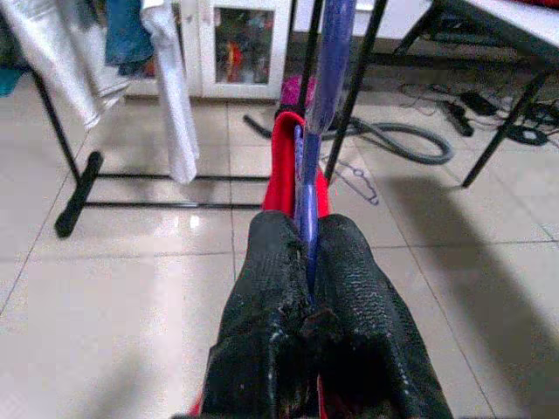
The spot at pixel x=66, y=190 is at a depth of 111.4cm.
The image puts the spot at pixel x=512, y=307 at a depth of 95.2cm.
In camera coordinates, the spot at pixel x=214, y=37 has a depth of 138.5cm.
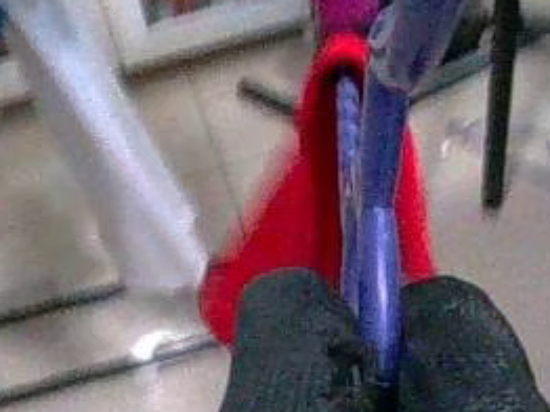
The spot at pixel x=24, y=392 is at a depth of 104.9cm.
The image puts the spot at pixel x=303, y=404 at a depth of 6.6cm.
In camera coordinates, the spot at pixel x=118, y=188 has a depth of 78.5cm.
